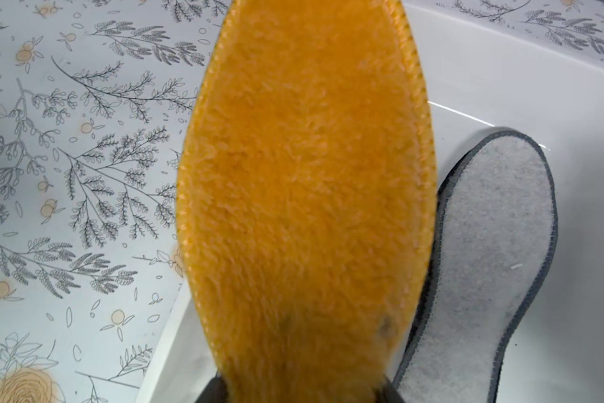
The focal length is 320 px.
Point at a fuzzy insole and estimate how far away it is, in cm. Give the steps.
Location: (304, 169)
Edge pixels: (176, 214), (434, 214)
Apparent size = 434 - 176 = 258 px
Actual size ≈ 7.3 cm
Distance from the camera = focal length · actual size / apparent size = 320 · 7.3 / 258 = 9.1 cm
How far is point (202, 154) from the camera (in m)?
0.096
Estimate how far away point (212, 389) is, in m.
0.086
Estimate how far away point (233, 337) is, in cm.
8.6
